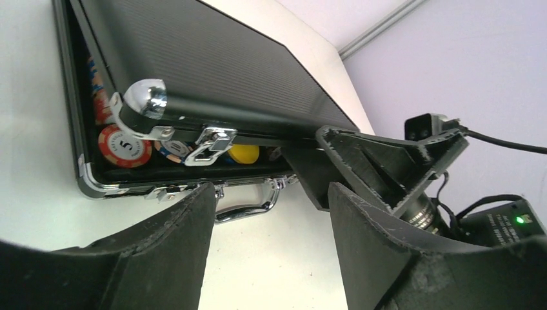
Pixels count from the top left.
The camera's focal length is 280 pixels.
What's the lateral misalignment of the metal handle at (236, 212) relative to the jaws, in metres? 0.04 m left.
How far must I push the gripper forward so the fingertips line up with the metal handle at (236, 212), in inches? 2 in.
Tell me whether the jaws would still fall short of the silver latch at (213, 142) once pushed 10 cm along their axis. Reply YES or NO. NO.
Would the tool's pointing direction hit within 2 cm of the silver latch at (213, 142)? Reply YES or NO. NO.
